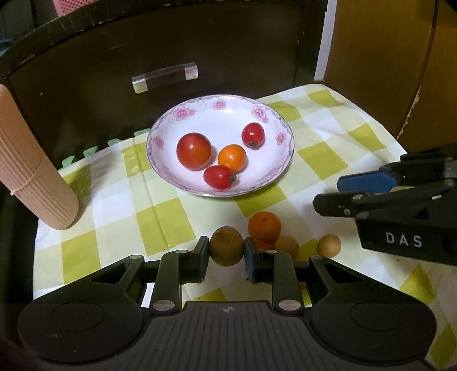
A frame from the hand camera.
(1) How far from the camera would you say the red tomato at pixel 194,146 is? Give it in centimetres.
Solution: Approx. 24 cm.
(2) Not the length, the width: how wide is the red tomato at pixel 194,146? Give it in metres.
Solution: Approx. 0.04 m.
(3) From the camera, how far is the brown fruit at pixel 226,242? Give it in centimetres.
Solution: Approx. 14 cm.
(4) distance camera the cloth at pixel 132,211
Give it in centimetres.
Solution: Approx. 23 cm.
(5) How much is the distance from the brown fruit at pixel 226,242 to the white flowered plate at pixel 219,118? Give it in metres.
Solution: Approx. 0.23 m.
